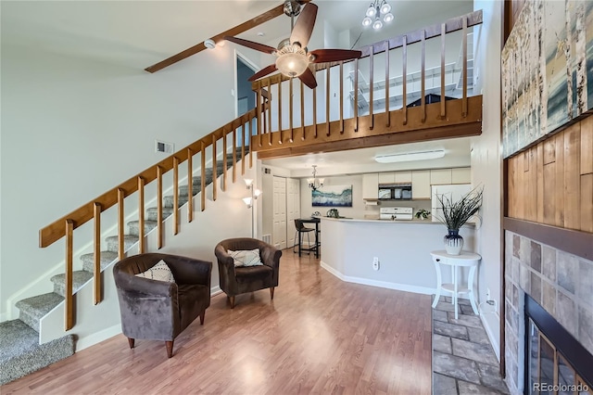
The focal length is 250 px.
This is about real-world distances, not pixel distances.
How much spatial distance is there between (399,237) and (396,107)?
4083 millimetres

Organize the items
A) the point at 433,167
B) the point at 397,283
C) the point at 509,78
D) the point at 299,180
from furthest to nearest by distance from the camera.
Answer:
the point at 299,180, the point at 433,167, the point at 397,283, the point at 509,78

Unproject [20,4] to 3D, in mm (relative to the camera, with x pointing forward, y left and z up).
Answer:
(2090, 2306, 1616)

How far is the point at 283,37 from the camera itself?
5.64 metres

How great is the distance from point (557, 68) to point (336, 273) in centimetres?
391

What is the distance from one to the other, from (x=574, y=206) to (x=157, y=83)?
4.83 meters

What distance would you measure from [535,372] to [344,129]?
302 centimetres

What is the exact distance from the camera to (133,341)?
92.9 inches

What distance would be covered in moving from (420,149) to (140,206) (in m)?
4.20

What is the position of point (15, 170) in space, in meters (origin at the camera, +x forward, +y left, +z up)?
(2.55, 2.88, 0.28)

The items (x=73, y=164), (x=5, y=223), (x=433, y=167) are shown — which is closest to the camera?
(x=5, y=223)

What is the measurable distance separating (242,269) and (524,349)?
2.78 m

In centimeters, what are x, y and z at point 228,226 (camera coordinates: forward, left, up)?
(397, 108, -46)

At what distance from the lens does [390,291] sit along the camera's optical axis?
3.69m

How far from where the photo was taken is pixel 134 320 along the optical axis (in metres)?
2.24

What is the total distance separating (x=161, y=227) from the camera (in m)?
3.03

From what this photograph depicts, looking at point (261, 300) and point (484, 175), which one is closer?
point (484, 175)

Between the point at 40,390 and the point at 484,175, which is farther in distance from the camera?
the point at 484,175

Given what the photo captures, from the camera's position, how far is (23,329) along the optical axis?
89.4 inches

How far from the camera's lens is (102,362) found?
2150 mm

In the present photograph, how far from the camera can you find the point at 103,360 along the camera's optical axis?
2.17 m

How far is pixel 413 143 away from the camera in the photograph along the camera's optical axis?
3.48 m

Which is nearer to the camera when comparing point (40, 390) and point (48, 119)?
point (40, 390)
